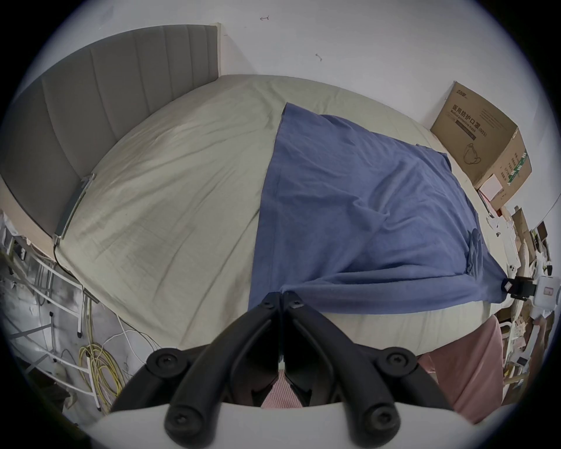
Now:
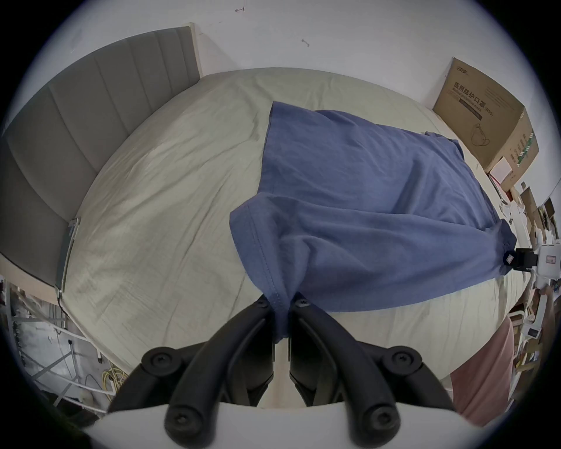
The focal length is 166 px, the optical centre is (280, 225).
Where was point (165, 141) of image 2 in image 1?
[189, 121]
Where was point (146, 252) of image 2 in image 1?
[167, 196]
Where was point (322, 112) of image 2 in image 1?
[326, 116]
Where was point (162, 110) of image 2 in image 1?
[184, 99]
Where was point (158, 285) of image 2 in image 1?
[174, 220]
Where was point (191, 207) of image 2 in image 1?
[213, 167]
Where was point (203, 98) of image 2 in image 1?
[223, 94]
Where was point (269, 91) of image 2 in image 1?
[282, 95]
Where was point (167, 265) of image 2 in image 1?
[186, 205]
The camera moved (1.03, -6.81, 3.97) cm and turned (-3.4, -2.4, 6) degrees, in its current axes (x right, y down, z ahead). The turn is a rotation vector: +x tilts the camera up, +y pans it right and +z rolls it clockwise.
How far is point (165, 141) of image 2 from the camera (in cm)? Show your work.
Match in image 1: (189, 121)
Lens distortion: too large to triangulate
Estimated depth ≈ 26.7 cm
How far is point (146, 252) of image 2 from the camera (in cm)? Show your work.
Match in image 1: (167, 196)
Lens distortion: too large to triangulate
Estimated depth ≈ 15.8 cm
